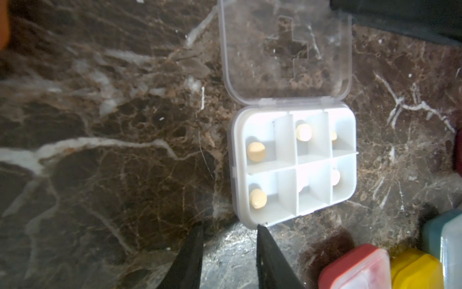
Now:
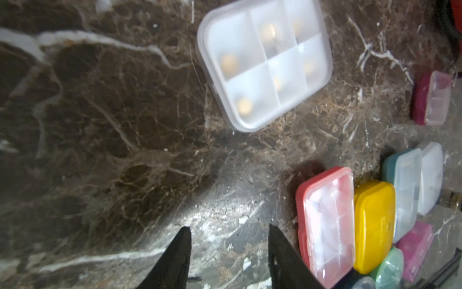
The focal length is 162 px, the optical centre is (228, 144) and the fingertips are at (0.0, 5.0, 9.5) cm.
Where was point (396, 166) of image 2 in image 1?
[441, 236]
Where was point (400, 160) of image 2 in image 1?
[446, 229]
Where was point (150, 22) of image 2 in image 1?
[156, 116]
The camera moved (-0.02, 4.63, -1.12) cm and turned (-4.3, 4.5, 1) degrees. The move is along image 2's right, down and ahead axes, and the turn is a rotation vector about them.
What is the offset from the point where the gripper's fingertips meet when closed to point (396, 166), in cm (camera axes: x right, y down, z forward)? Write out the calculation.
Match in image 1: (441, 236)
Lens distortion: small, but non-square pixels can throw off triangulation
Depth ≈ 20.0 cm
Right of the camera = (x − centre x) × depth / focal length = (396 − 228) × 20.0 / 162 = 20.7 cm
Down from the camera = (y − centre y) × depth / focal length = (166 − 144) × 20.0 / 162 = 2.7 cm
From the fingertips = (right, down, depth) − fingertips = (20.7, 2.7, 20.0) − (0.0, 5.0, 9.5) = (20.7, -2.3, 10.5) cm
Between the fingers? no
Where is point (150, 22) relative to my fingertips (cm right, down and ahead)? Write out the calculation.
Match in image 1: (156, 116)
Lens distortion: small
Corrected for the turn = (156, 116) rotated by (4.3, -4.5, -1) degrees = (138, 103)
Shift in y = 103 − 22 = 81 px
Pixels from centre = 103 − 144 = -41 px
Depth = (focal length × move down − pixels from centre × move ahead) / shift = (162 × 4.63 − (-41) × (-1.12)) / 81 = (750.06 − 45.92) / 81 = 704.14 / 81 = 8.7 cm
Right of the camera ≈ -4.2 cm
Down from the camera ≈ -6.2 cm
From the fingertips = (right, down, depth) − fingertips = (-4.2, -6.2, 8.7) − (0.0, 5.0, 9.5) = (-4.2, -11.2, -0.8) cm
Between the fingers? no
